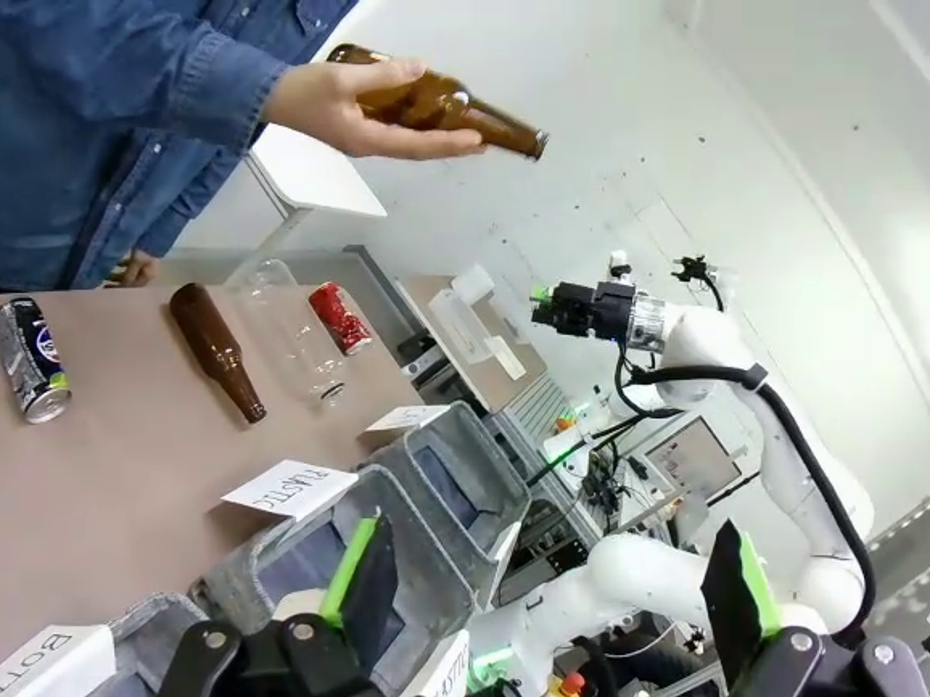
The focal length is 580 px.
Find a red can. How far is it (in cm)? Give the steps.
Pixel: (341, 316)
Opposite edges: (318, 286), (358, 343)
Span in pixels = sqrt((358 - 318)^2 + (343 - 286)^2) = 70 px
Real span: about 12.4 cm
Distance from the camera = focal length * real span / span in pixels = 580 * 12.4 / 70 = 102.7 cm
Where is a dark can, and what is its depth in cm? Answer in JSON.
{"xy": [28, 362], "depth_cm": 39.0}
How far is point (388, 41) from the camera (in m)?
2.076
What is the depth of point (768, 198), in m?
2.906
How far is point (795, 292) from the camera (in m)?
2.949
